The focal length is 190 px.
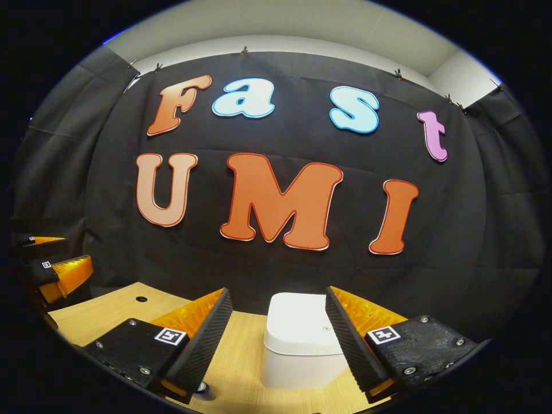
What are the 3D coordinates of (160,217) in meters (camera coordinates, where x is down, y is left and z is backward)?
(0.038, 0.415, -0.569)

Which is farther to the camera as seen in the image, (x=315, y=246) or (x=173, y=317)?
(x=315, y=246)

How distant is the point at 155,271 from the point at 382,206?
0.916 metres

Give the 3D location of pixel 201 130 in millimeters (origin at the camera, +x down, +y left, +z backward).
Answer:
(-301, 255, -546)

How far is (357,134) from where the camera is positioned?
1.794 feet

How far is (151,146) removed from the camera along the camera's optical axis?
55.4cm

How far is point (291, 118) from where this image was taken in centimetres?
54.5

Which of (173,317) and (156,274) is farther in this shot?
(156,274)

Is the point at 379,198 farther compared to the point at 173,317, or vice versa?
the point at 379,198

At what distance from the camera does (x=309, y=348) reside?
0.196 meters

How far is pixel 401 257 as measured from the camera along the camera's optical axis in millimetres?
568

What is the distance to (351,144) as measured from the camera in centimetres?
54.9

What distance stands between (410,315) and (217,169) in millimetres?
1110

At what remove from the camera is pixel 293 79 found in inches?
21.17

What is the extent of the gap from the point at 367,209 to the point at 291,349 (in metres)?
0.518

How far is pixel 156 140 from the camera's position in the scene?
55.2cm

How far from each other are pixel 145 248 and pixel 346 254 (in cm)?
76.2
